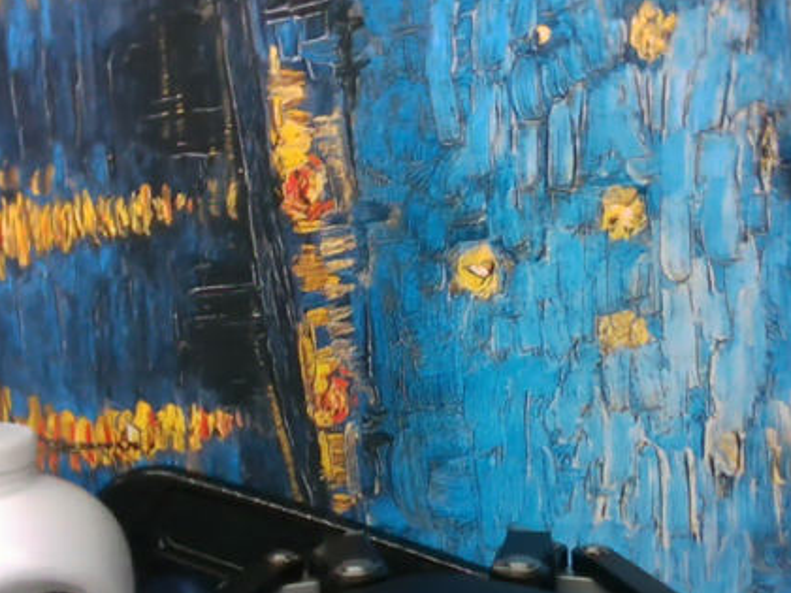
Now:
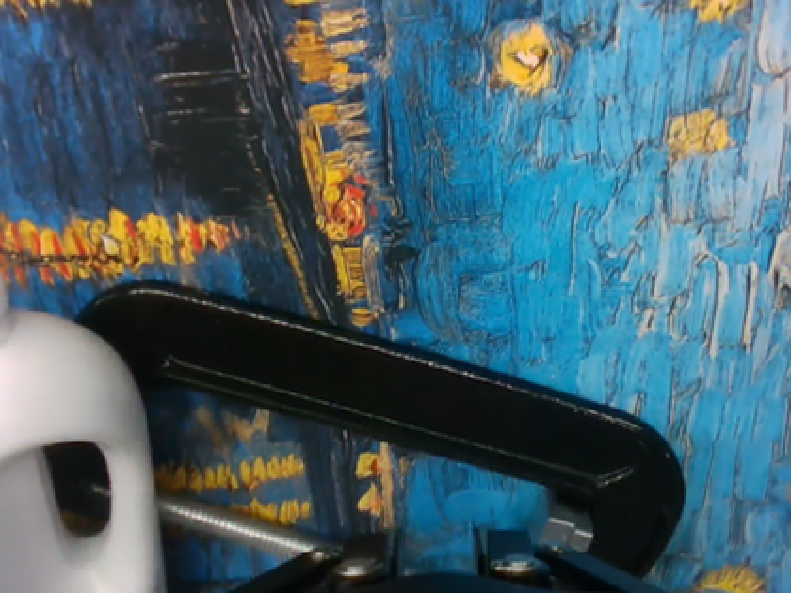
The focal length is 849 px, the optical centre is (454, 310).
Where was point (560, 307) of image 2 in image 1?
[520, 493]
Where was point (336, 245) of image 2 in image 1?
[321, 432]
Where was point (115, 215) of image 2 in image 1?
[141, 406]
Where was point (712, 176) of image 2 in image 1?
[640, 367]
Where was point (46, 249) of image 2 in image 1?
[79, 437]
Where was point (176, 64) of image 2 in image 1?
[207, 280]
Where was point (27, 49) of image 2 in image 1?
[95, 269]
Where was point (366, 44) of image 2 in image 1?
[353, 261]
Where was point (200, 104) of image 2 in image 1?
[222, 310]
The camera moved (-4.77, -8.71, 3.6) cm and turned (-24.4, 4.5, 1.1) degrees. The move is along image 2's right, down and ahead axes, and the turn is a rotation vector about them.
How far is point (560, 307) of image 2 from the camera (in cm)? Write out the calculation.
Match in image 1: (520, 493)
Lens distortion: small
Corrected for the turn = (520, 493) rotated by (24.4, -4.5, -1.1) degrees = (452, 125)
Disparity in y = 125 - 307 = -182 px
Pixels from centre = 125 - 310 = -185 px
Depth = (focal length * move down - pixels from centre * move ahead) / disparity = (849 * (-8.71) - (-185) * 3.6) / (-182) = (-7394.79 - (-666)) / (-182) = -6728.79 / (-182) = 37.0 cm
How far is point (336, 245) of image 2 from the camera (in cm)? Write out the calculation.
Match in image 1: (321, 432)
Lens distortion: small
Corrected for the turn = (321, 432) rotated by (24.4, -4.5, -1.1) degrees = (244, 65)
Disparity in y = 65 - 245 = -180 px
Pixels from centre = 65 - 310 = -245 px
Depth = (focal length * move down - pixels from centre * move ahead) / disparity = (849 * (-8.71) - (-245) * 3.6) / (-180) = (-7394.79 - (-882)) / (-180) = -6512.79 / (-180) = 36.2 cm
